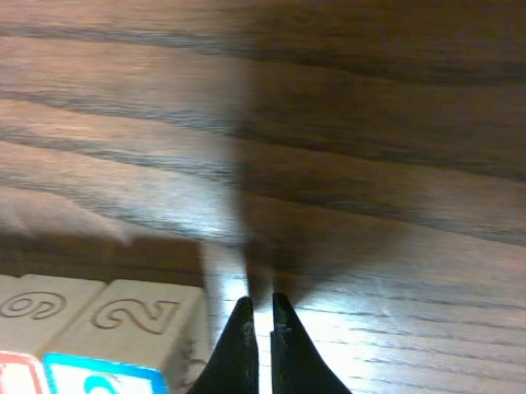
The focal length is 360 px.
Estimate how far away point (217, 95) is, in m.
0.083
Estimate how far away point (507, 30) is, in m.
0.069
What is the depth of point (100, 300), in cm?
9.7
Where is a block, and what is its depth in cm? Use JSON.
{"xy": [130, 349], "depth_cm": 8.2}
